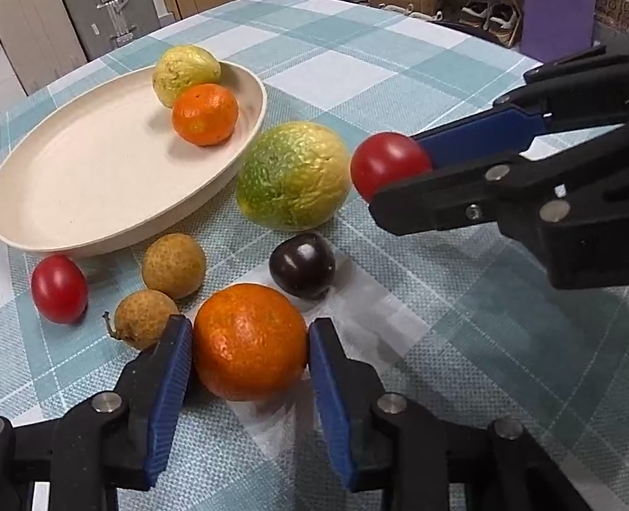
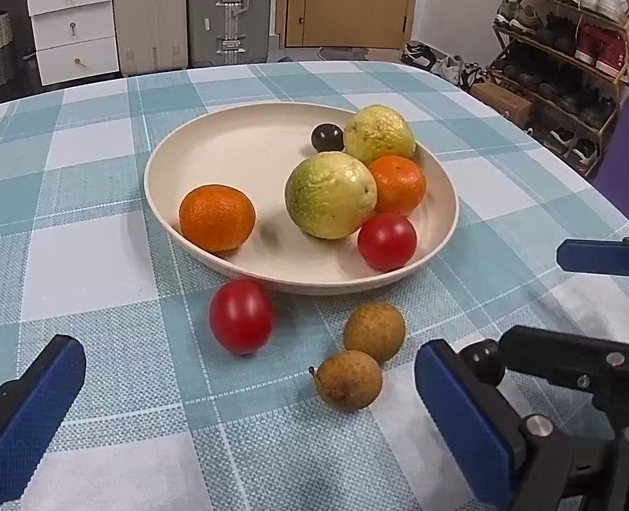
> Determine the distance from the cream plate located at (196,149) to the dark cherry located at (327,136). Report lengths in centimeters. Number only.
11.6
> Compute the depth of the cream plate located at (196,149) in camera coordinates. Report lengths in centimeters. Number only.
32.1
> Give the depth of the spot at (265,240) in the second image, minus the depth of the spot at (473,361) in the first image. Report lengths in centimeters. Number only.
10.5
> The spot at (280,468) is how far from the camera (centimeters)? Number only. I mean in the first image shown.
14.2
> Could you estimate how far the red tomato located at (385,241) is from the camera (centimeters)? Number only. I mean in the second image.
23.7
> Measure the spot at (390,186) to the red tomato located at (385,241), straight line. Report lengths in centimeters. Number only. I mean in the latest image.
6.1
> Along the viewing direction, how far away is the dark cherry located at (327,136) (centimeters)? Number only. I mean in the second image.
34.1
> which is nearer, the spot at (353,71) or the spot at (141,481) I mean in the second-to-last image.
spot at (141,481)
